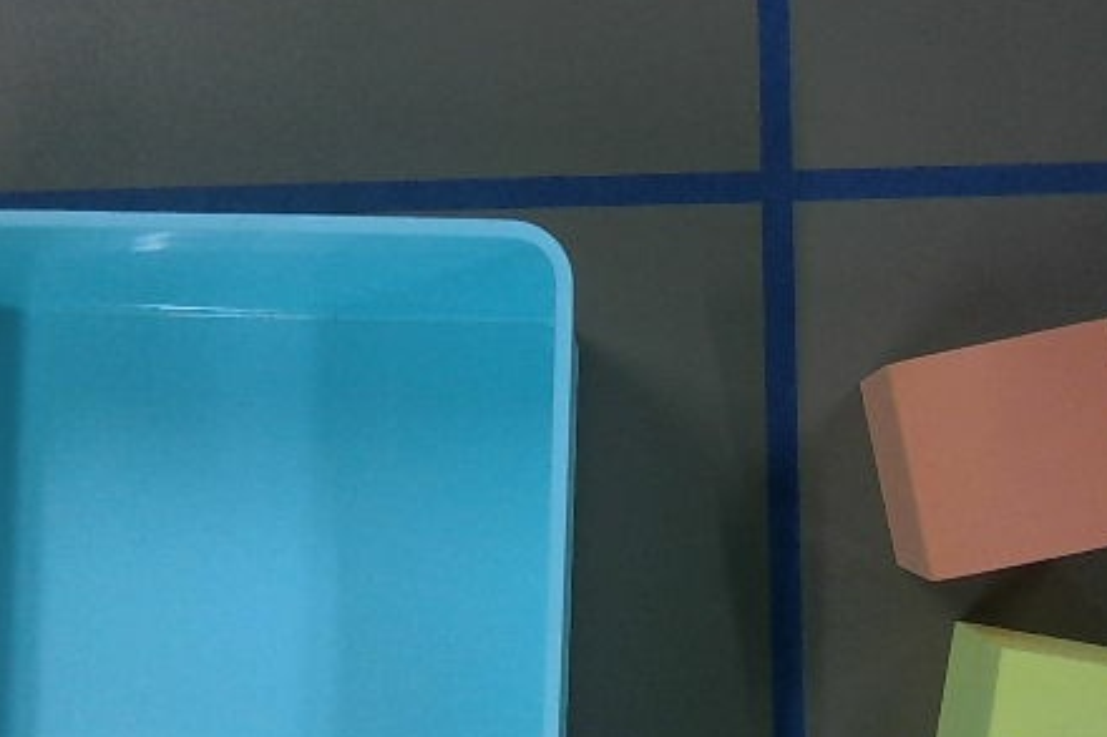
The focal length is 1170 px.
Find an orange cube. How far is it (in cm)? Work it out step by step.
Location: (1002, 441)
Edge pixels: (986, 345), (1031, 559)
Size in the image = sqrt((1031 - 986)^2 + (559 - 345)^2) = 219 px
Real size ≈ 6.0 cm
Distance from the camera = focal length * real size / size in the image = 1170 * 6.0 / 219 = 32.1 cm
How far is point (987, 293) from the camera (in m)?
0.377
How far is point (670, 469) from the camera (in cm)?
38.0
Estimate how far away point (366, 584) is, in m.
0.379
